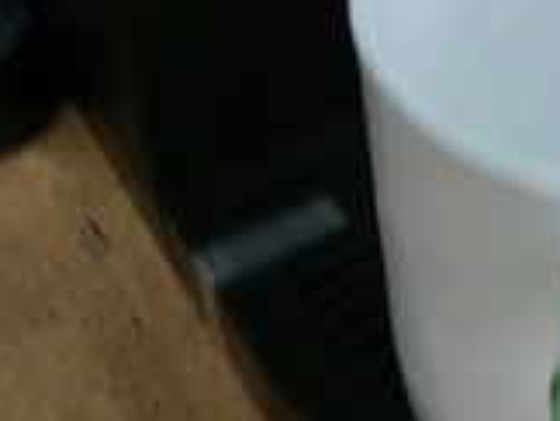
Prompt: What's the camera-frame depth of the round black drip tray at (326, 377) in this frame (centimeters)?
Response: about 20.0 centimetres

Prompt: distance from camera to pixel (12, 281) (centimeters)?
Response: about 26.3 centimetres

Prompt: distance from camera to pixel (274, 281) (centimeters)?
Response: about 21.5 centimetres

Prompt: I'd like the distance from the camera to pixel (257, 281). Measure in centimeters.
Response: about 21.6 centimetres

